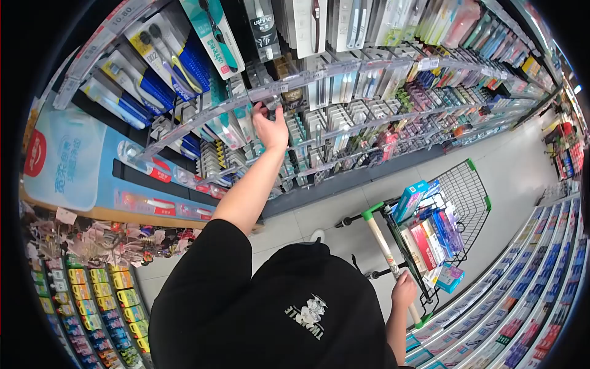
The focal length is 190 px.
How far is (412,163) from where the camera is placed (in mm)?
1505

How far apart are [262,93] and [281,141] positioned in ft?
0.49

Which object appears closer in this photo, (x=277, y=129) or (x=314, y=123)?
(x=277, y=129)

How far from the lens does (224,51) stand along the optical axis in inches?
9.37

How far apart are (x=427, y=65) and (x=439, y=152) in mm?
1606

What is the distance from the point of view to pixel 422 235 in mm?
615

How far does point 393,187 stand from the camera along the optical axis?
1577mm

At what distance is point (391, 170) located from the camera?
4.905 feet

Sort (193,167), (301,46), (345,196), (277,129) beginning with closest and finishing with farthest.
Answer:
(301,46) < (277,129) < (193,167) < (345,196)

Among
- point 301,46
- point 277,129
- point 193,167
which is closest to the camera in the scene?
point 301,46

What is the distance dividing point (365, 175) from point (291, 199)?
2.056 feet

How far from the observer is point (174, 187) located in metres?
0.48

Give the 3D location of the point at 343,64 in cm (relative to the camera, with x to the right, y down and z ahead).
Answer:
(6.9, -25.0, 30.6)

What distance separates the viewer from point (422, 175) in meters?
1.62

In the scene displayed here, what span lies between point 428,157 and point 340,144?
1.26 meters

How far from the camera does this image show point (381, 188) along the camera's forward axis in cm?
156.1

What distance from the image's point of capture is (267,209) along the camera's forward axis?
4.769 feet

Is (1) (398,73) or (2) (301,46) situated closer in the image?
(2) (301,46)

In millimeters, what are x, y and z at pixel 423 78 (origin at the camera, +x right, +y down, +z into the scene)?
(487, -478, 584)

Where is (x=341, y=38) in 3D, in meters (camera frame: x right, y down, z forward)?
(0.065, -0.308, 0.284)

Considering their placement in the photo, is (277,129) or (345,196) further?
(345,196)

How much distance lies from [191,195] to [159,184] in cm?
16.8

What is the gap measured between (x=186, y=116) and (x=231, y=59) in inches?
9.23
